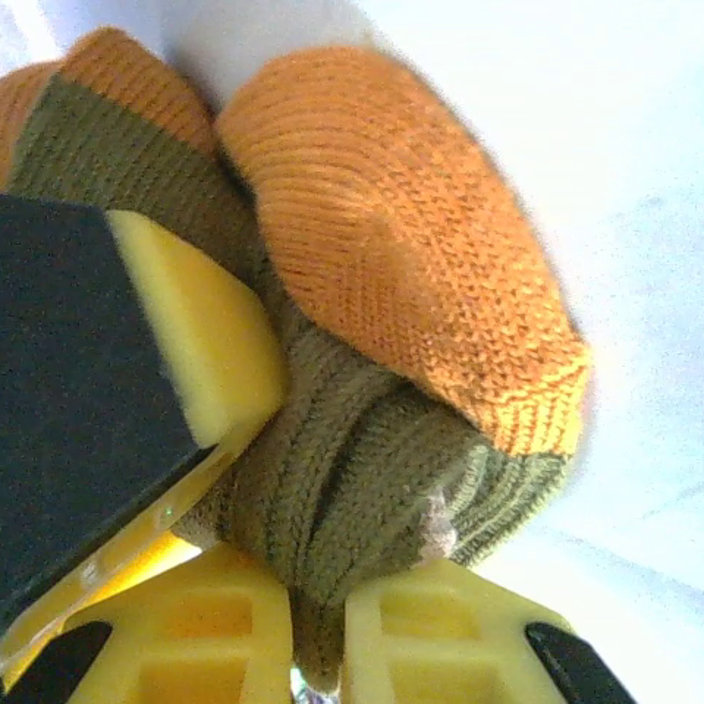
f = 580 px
the sock at 399,241 breadth	3.0 cm
real length of the sock at 399,241	6.4 cm
the sock at 399,241 camera range	7.0 cm
